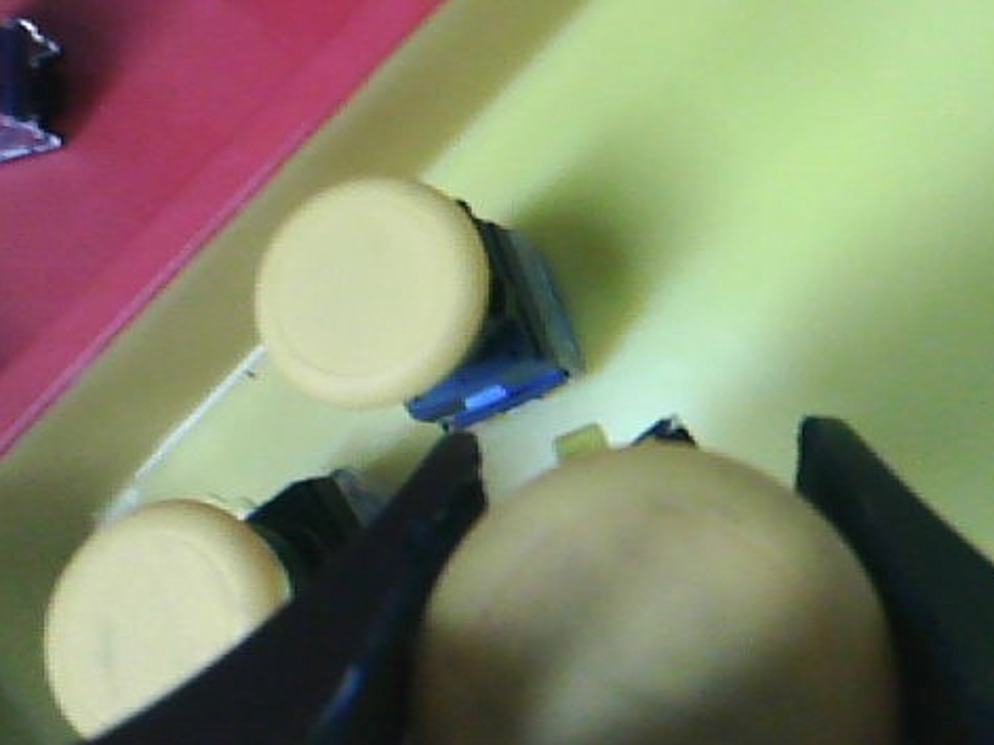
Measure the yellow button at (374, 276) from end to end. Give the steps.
True size ≈ 3.7 cm
Edge pixels: (357, 407), (387, 180)
Size in the image = sqrt((387 - 357)^2 + (407 - 180)^2) = 229 px
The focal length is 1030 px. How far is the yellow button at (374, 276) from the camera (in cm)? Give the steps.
Depth = focal length * true size / size in the image = 1030 * 3.7 / 229 = 16.6 cm
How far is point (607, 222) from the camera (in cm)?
23.9
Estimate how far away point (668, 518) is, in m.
0.083
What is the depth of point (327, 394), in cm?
16.3
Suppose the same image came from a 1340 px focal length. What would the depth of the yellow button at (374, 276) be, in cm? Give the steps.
Depth = focal length * true size / size in the image = 1340 * 3.7 / 229 = 21.7 cm
